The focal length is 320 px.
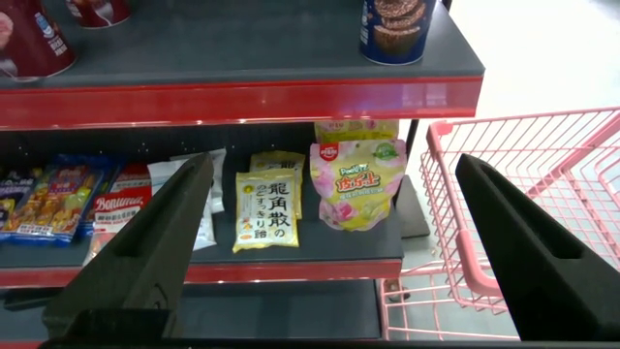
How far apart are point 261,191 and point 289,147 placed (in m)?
0.163

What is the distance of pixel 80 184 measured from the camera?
724mm

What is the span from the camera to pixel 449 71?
0.309m

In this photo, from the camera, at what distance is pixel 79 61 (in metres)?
0.332

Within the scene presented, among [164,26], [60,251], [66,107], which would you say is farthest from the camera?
[60,251]

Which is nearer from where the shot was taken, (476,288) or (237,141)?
(476,288)

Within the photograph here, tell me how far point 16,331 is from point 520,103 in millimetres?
2222

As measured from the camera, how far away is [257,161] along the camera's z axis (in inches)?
30.32

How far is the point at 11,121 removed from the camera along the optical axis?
0.309 metres

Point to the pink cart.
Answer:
(542,184)

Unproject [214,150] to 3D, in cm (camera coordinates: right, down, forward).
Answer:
(-24.1, -6.0, 80.0)

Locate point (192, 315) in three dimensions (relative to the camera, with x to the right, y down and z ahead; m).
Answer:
(-0.358, 0.428, 0.958)

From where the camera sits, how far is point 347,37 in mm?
355

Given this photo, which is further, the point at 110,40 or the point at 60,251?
the point at 60,251

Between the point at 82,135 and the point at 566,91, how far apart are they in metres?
2.130

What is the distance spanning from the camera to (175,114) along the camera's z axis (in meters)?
0.309

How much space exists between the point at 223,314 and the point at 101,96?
828 millimetres

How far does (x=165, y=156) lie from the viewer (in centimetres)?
81.7
